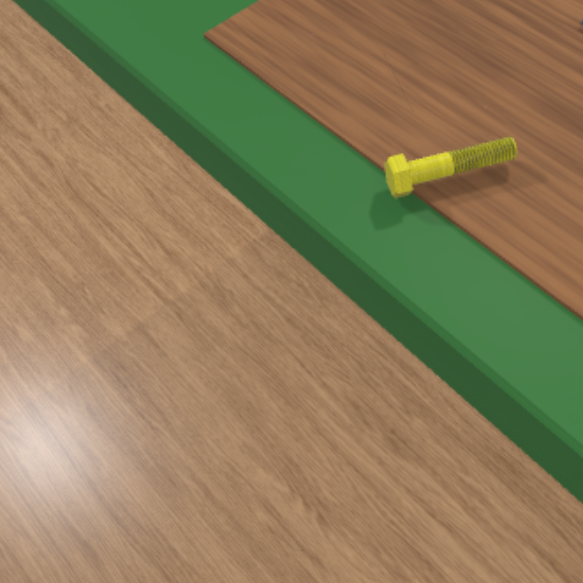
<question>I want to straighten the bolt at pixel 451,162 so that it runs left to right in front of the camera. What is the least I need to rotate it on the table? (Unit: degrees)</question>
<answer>14</answer>
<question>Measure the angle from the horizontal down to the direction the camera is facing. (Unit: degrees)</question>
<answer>56</answer>
